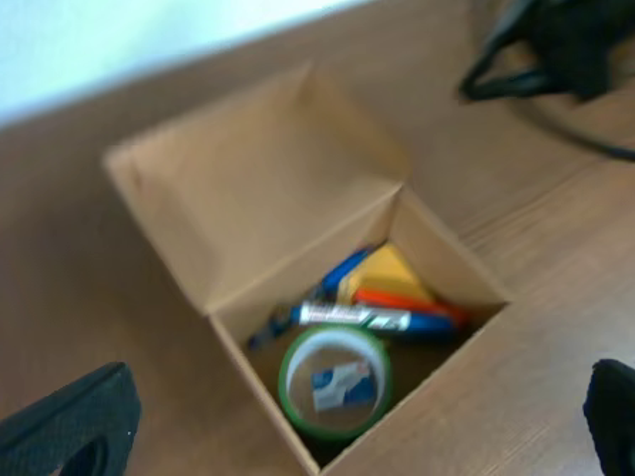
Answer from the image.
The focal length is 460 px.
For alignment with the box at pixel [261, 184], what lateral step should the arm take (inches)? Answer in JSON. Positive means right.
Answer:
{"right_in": -3.6}
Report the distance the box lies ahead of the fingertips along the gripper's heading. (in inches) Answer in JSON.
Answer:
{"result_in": 11.6}
